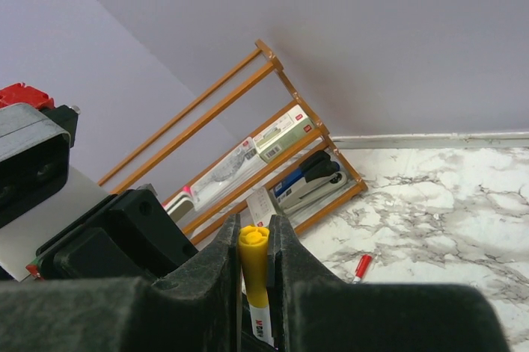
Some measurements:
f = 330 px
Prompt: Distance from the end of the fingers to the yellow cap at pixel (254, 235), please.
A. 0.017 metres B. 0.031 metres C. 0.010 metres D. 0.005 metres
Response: B.

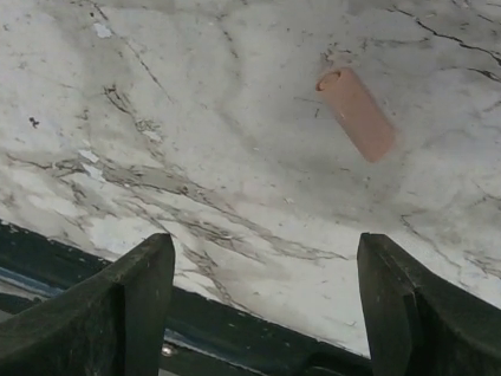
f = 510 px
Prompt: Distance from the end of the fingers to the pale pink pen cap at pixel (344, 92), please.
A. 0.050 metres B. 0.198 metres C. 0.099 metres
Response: A.

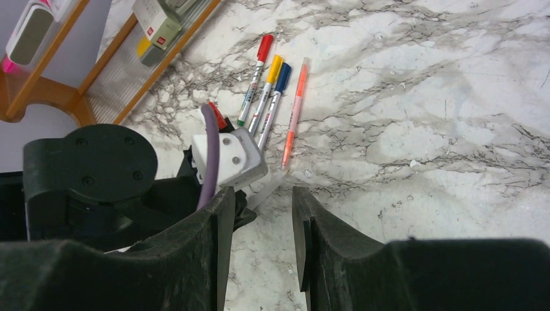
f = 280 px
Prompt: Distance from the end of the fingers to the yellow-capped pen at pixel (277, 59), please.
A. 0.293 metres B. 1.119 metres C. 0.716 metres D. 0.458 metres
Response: A.

